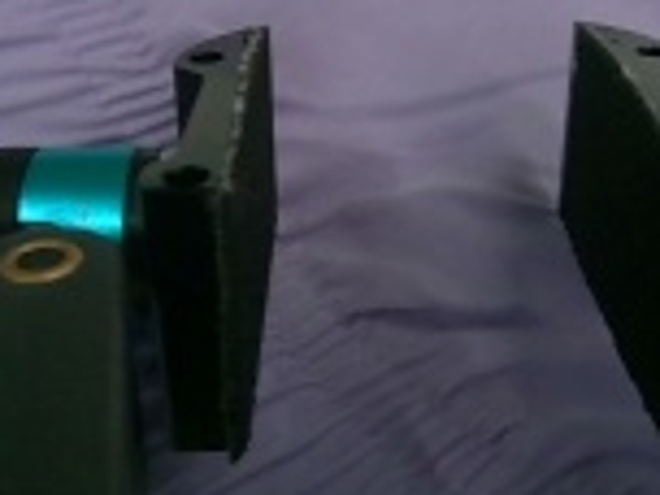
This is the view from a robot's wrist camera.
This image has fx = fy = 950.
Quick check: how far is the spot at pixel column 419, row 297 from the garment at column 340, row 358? around 1.2 cm
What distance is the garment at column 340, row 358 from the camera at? around 11.2 cm
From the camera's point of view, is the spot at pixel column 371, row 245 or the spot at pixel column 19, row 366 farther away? the spot at pixel column 371, row 245
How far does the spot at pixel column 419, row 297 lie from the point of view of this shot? around 11.6 cm
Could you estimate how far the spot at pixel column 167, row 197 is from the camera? around 7.7 cm
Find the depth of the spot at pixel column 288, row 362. around 11.3 cm
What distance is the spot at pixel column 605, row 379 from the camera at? around 11.1 cm
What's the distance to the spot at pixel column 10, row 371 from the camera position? around 6.3 cm
